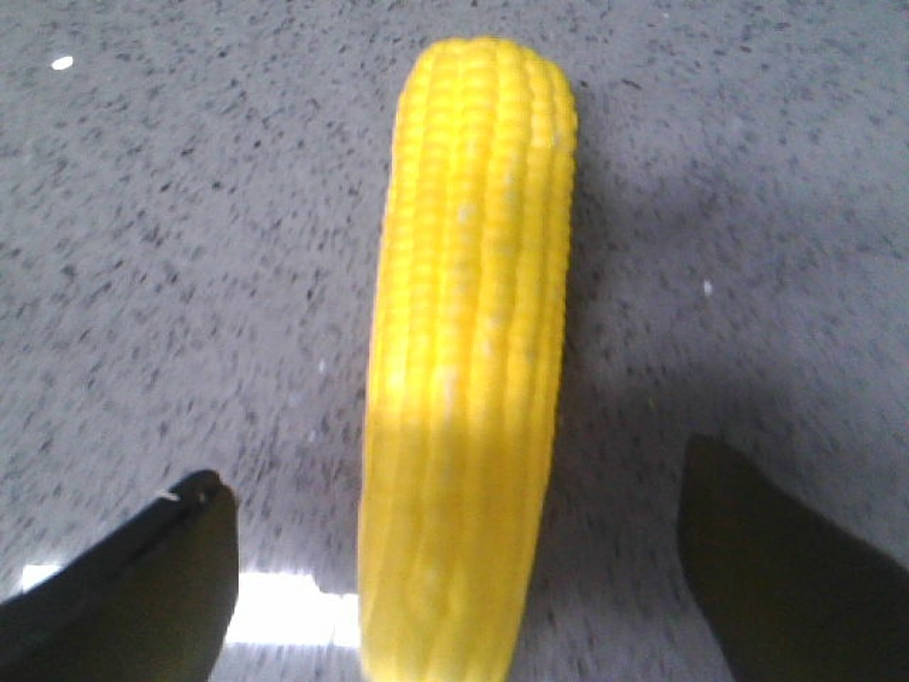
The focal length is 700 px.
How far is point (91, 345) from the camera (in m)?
0.205
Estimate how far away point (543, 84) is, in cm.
17.2
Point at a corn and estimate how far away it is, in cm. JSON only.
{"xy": [469, 326], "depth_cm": 16.0}
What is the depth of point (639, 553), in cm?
19.6
